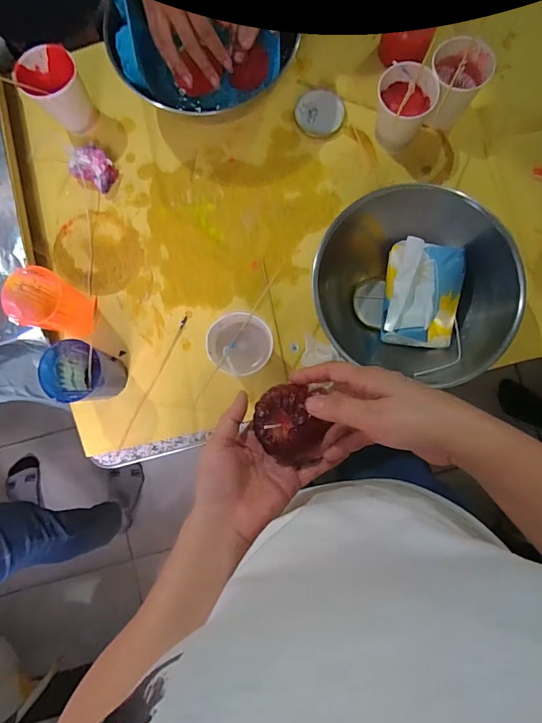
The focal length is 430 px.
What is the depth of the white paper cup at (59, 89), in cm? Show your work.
Endpoints: (21, 56), (96, 119)
Actual size ≈ 13.1 cm
Size in pixels = √((96 − 21)² + (119 − 56)²) = 98 px
Distance from the camera = focal length × actual size ÷ size in pixels = 430 × 13.1 ÷ 98 = 57.5 cm
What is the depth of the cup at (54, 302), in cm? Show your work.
Endpoints: (1, 289), (97, 313)
Actual size ≈ 12.7 cm
Size in pixels = √((97 − 1)² + (313 − 289)²) = 99 px
Distance from the camera = focal length × actual size ÷ size in pixels = 430 × 12.7 ÷ 99 = 55.2 cm
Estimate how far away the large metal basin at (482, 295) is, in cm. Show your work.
Endpoints: (311, 286), (526, 286)
Actual size ≈ 27.0 cm
Size in pixels = 526 − 311 = 215 px
Distance from the camera = focal length × actual size ÷ size in pixels = 430 × 27.0 ÷ 215 = 54.0 cm
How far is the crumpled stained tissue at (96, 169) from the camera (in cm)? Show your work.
Endpoints: (70, 153), (117, 180)
Actual size ≈ 7.4 cm
Size in pixels = √((117 − 70)² + (180 − 153)²) = 54 px
Distance from the camera = focal length × actual size ÷ size in pixels = 430 × 7.4 ÷ 54 = 58.9 cm
